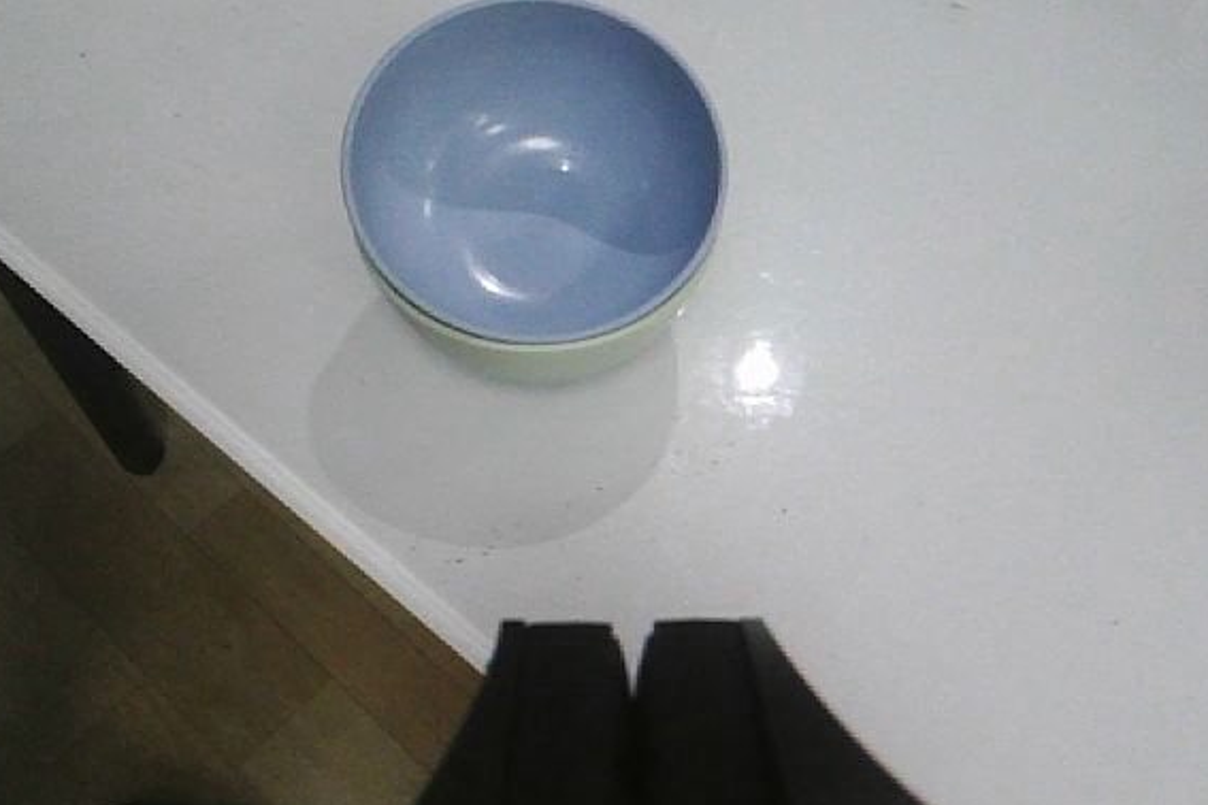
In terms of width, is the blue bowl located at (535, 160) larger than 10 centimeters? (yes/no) Yes
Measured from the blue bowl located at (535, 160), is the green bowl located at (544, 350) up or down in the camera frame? Down
